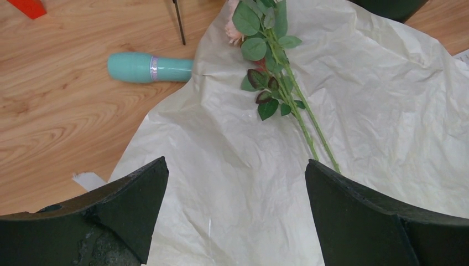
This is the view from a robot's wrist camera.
Was the camera aimed too far right to have the teal tube centred?
Yes
Would the NumPy slice img[:, img.shape[1] // 2:] include the teal tube?
No
